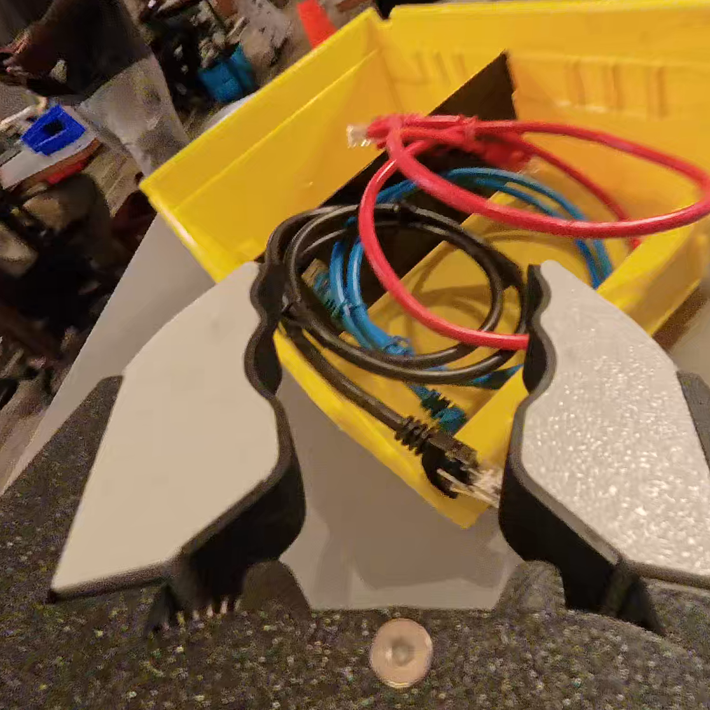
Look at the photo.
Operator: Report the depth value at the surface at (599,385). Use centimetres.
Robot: 8.4 centimetres
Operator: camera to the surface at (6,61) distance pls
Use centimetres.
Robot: 134.8 centimetres
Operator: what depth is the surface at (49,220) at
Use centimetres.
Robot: 215.4 centimetres
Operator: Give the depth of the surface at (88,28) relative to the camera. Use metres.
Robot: 1.367 metres
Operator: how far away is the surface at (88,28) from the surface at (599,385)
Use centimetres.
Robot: 172.9 centimetres
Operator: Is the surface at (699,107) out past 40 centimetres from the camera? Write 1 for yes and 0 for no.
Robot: 0
